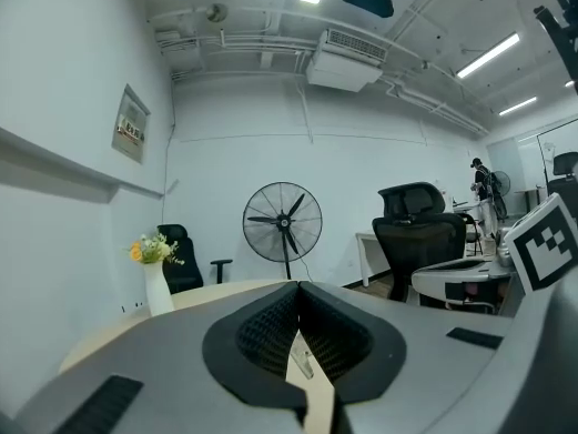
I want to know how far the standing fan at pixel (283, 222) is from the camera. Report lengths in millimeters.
Estimated at 1636 millimeters.

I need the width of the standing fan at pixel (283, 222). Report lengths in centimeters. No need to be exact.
About 82 centimeters, judging by the image.

